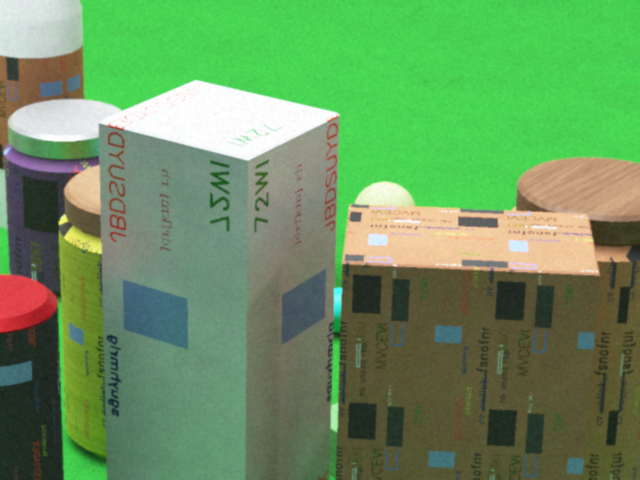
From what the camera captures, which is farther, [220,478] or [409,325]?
[220,478]

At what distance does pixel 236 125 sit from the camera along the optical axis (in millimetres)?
763

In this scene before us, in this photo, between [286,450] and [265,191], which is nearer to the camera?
[265,191]

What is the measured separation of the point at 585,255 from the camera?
2.395 ft

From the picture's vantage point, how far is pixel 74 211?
34.80 inches

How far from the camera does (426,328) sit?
72.7 cm

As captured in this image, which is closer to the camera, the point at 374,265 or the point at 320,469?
the point at 374,265

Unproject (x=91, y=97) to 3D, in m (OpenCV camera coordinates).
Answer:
(-0.174, -0.108, 1.436)

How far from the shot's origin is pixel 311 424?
821 mm

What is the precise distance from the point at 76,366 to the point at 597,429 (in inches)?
9.84

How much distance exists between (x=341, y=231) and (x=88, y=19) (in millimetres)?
512

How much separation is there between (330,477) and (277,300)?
0.559 feet

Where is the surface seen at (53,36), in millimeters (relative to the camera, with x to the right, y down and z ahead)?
(-161, -123, 1142)

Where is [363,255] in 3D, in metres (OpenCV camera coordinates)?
(0.017, 0.006, 0.725)

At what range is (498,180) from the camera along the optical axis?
1.29 metres

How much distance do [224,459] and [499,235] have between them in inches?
5.90

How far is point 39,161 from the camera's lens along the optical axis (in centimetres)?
106.8

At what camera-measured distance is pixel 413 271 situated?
718 millimetres

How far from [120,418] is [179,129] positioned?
136mm

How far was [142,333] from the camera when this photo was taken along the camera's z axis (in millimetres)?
789

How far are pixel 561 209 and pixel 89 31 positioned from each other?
0.82 meters
